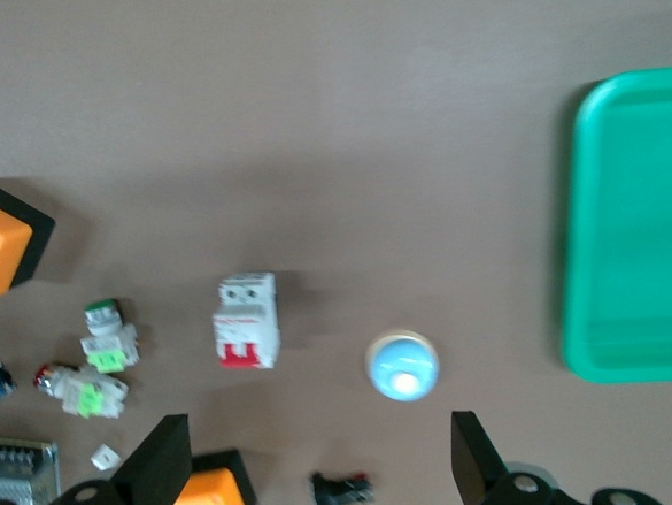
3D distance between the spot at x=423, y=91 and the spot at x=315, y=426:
339 mm.
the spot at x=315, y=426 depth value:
458 mm.
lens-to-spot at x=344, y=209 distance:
395 mm.
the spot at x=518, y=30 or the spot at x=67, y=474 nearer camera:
The spot at x=518, y=30.
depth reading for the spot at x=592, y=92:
334 mm.
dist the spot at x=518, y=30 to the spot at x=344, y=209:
201 mm.
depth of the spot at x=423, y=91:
364 mm.
